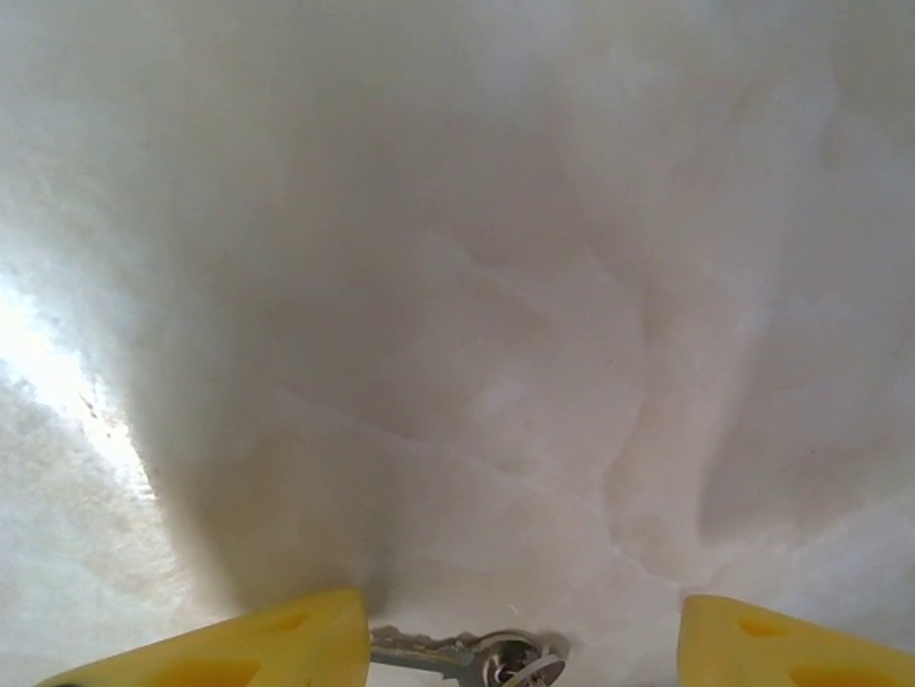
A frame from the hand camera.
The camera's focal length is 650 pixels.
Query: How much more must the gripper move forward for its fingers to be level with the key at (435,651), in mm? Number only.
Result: 7
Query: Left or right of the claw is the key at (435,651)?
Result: left
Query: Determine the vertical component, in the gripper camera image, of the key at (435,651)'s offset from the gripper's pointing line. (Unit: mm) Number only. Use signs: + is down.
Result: 13
